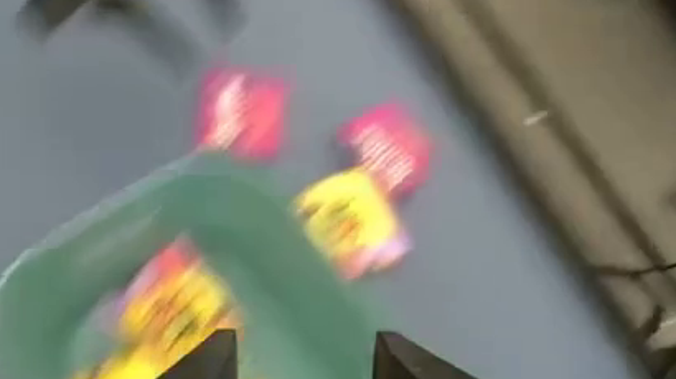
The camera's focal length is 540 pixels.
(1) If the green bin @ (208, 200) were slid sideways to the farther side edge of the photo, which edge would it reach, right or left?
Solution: right
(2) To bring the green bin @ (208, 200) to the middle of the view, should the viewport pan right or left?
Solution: left
